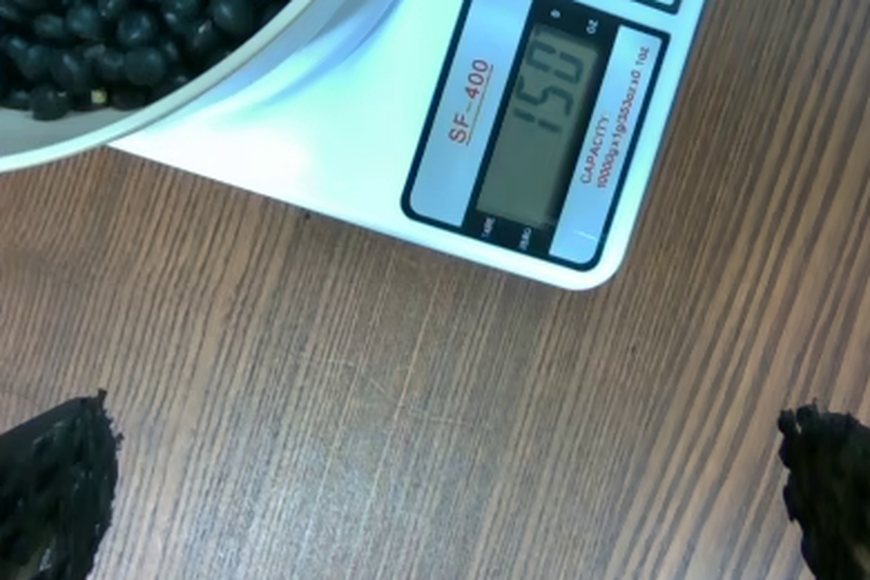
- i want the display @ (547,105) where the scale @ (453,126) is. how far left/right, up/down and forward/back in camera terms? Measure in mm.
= 25 to the left / 5 down / 2 back
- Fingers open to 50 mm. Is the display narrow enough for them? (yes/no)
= yes
